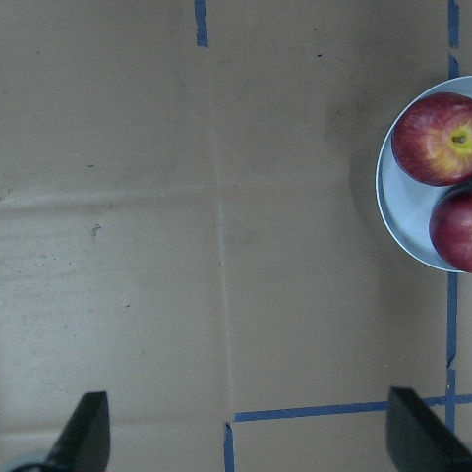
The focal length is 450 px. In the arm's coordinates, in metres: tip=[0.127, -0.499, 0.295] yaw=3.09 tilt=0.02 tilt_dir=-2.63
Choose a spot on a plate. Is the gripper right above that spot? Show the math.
Plate: at (396, 225)
Where the gripper would land: (221, 269)
Offset right in the image ≈ 0.171 m
Offset up in the image ≈ 0.041 m
Image right, in the arm's axes = (cos(yaw), sin(yaw)) = (cos(3.09), sin(3.09)) = (-0.999, 0.052)
Image up, in the arm's axes = (-sin(yaw), cos(yaw)) = (-0.052, -0.999)
Move = offset right × image right + offset up × image up = 0.171 × (-0.999, 0.052) + 0.041 × (-0.052, -0.999) = (-0.173, -0.032) m
Goal = tip + move = (0.127, -0.499) + (-0.173, -0.032) = (-0.046, -0.531) m
Length of the move = √((-0.173)² + (-0.032)²) = 0.176 m
Lined up (within 0.02 m)? 0.176 ≥ 0.02, so no
